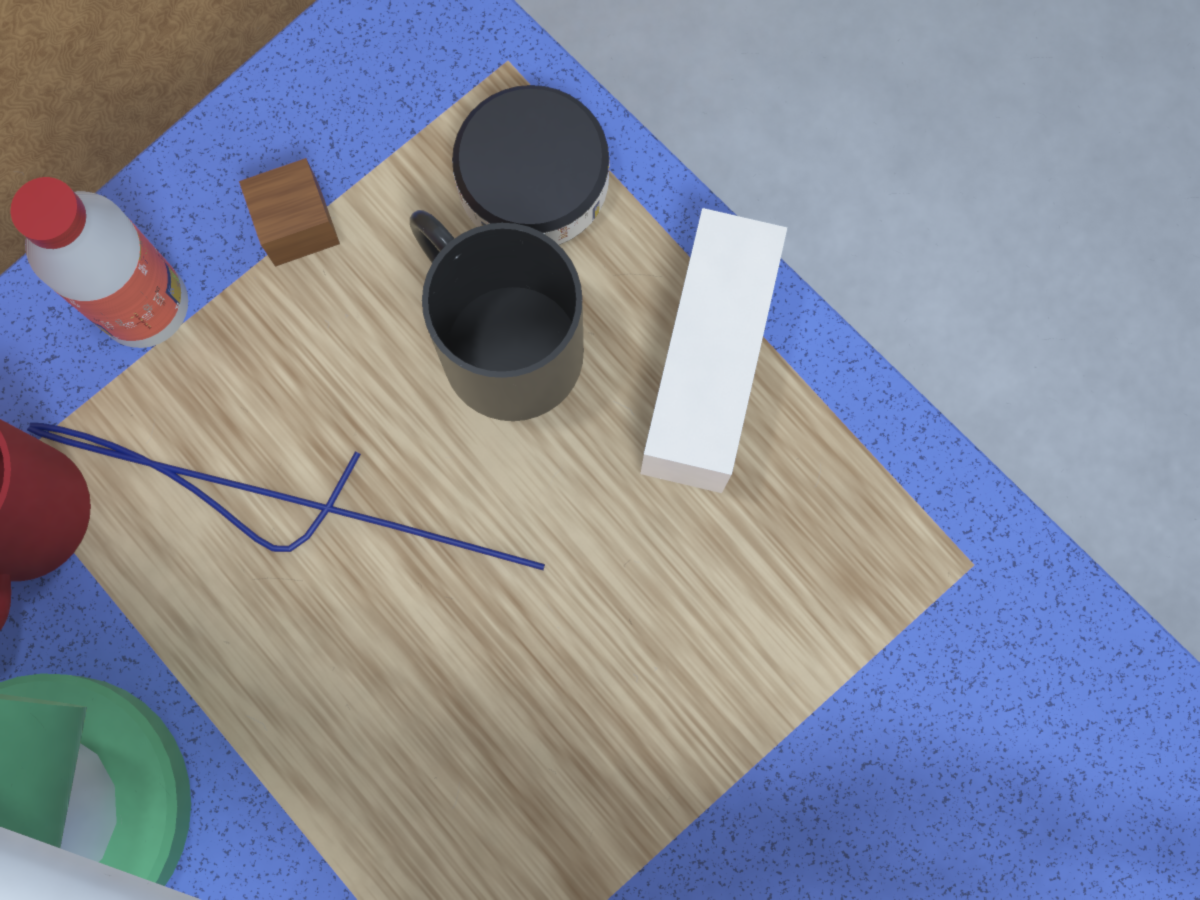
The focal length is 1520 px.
**The can at (x=532, y=162) and the surface at (x=179, y=755): distance? Tell me briefly.**
Roughly 36.2 cm in a straight line.

**Nearer to camera: the mug at (x=502, y=316), or the surface at (x=788, y=243)? Tell me briefly.**
The mug at (x=502, y=316), by the look of it.

**Distance of the can at (x=532, y=162) from the lens? Tell me briefly.**
Depth: 81.5 cm.

**What's the depth of the block at (x=713, y=351) in this frame? Tell me briefly.**
Estimated at 77.2 cm.

